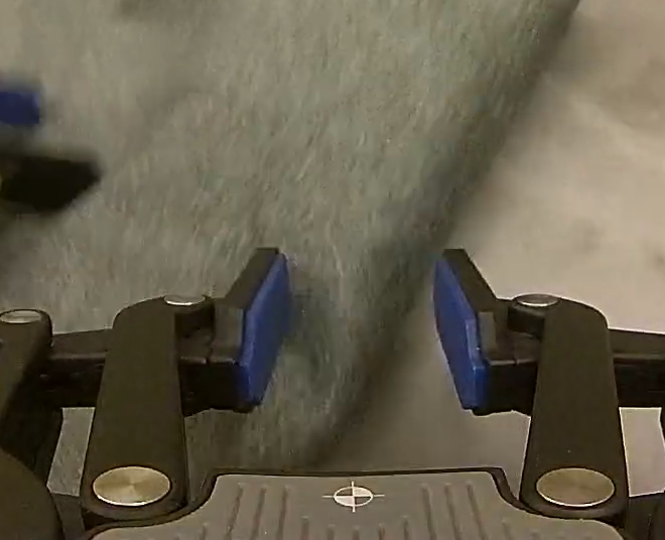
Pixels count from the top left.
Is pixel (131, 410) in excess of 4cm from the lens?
Yes
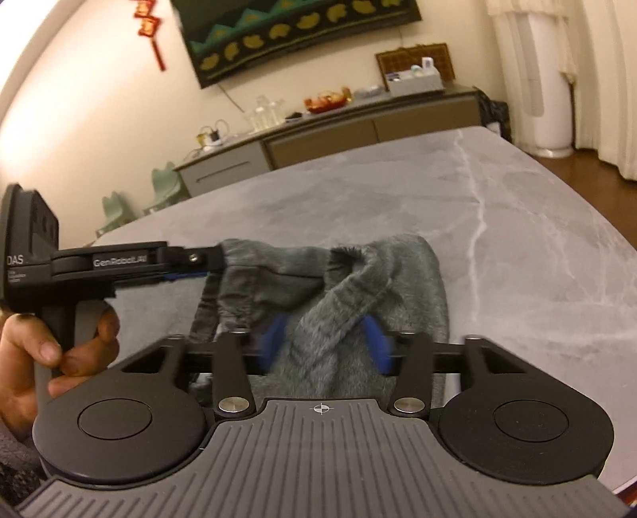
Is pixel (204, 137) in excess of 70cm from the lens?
Yes
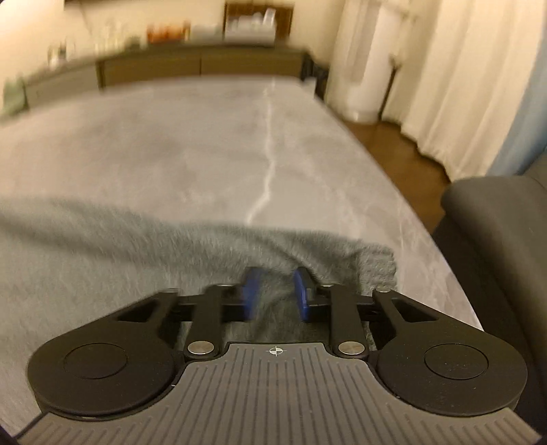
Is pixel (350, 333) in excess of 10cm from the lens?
No
